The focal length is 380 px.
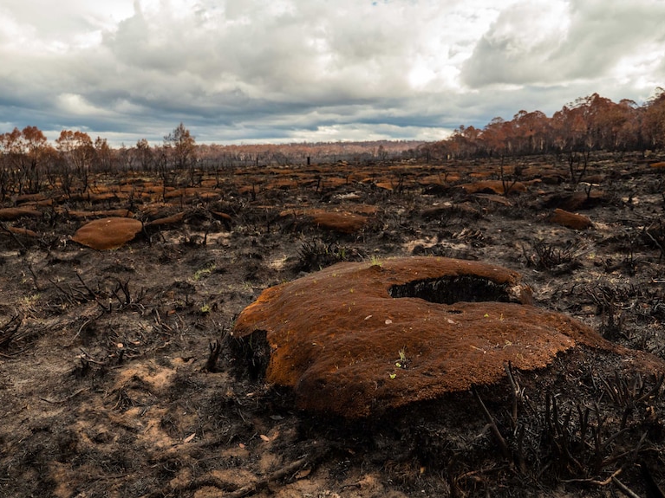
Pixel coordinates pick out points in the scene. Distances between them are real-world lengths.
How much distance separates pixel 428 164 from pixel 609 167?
2561 centimetres

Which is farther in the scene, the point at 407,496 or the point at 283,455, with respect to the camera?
the point at 283,455

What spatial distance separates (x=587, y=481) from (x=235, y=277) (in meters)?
6.69

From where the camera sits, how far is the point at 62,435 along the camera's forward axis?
10.5 ft

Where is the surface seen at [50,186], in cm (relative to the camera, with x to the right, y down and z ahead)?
(-1578, -350, 2176)

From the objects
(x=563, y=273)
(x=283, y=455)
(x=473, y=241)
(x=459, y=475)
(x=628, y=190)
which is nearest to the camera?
(x=459, y=475)

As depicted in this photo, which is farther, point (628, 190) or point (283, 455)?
point (628, 190)

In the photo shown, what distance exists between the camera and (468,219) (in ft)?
38.3

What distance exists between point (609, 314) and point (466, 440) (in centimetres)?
326

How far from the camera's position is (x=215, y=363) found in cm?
413

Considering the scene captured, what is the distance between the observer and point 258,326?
4.09m

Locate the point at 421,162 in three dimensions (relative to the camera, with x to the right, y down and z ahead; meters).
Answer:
(13.89, -13.47, 59.61)

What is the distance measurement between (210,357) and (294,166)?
4956 centimetres

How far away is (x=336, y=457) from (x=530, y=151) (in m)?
86.5

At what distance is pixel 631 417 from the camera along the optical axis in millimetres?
2516

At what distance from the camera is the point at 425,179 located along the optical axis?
20.8 meters

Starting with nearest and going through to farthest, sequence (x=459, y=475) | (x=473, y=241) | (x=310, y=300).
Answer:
(x=459, y=475) < (x=310, y=300) < (x=473, y=241)

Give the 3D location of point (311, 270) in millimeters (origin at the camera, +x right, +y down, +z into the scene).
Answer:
(-433, 453, 8061)

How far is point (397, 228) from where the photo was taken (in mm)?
10899

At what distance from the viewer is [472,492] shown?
2.22 meters

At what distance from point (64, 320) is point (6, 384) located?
71.7 inches

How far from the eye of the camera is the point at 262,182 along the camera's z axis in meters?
23.2

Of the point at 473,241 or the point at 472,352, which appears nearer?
the point at 472,352
